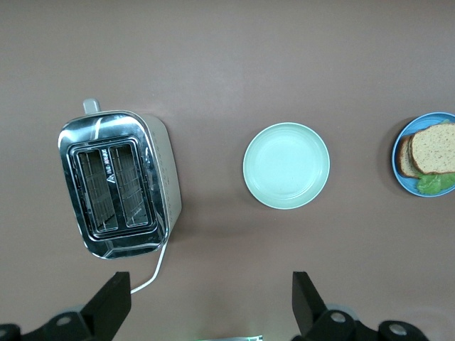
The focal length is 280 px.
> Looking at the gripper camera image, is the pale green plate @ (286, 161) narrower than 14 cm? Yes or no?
No
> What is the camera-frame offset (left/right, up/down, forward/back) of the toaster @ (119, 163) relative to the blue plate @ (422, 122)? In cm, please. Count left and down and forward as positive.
63.3, 10.1, -16.3
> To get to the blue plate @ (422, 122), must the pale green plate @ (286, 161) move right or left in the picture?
right
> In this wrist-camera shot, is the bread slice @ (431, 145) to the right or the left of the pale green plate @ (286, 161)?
right
